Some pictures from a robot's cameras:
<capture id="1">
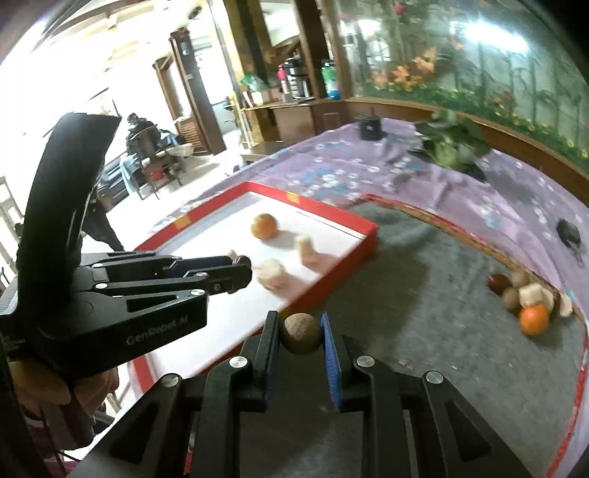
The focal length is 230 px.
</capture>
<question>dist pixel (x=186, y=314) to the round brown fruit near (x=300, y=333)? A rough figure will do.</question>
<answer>5 cm.</answer>
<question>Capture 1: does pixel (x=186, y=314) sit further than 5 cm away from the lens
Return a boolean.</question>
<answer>True</answer>
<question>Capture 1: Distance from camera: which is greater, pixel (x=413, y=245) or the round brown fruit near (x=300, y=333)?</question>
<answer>Pixel (x=413, y=245).</answer>
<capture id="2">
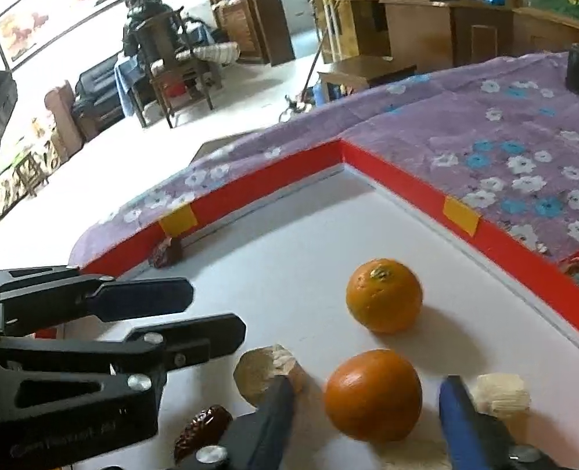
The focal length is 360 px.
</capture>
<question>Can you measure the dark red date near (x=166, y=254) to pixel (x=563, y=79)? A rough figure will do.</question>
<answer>51 cm.</answer>
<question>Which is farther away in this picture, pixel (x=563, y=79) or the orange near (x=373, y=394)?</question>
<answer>Pixel (x=563, y=79).</answer>
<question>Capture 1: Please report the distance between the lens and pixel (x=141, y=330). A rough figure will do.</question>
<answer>7 cm.</answer>
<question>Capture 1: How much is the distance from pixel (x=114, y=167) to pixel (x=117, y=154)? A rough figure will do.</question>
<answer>26 cm.</answer>
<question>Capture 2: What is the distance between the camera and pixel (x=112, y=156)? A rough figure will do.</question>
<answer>291 cm.</answer>
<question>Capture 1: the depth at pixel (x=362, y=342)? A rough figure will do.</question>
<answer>17 cm.</answer>
